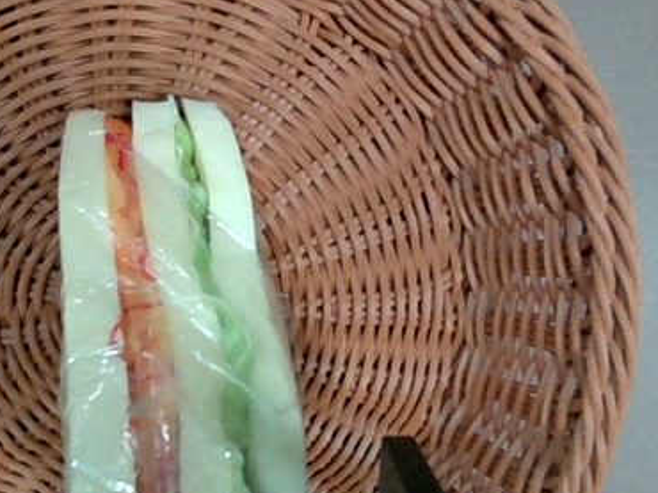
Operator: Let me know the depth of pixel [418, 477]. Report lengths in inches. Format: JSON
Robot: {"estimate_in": 5.2}
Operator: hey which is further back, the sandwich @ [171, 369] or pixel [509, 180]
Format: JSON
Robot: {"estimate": "pixel [509, 180]"}
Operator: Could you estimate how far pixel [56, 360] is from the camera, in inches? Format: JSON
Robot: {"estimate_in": 8.8}
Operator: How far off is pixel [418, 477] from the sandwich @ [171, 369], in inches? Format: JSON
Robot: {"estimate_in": 2.1}
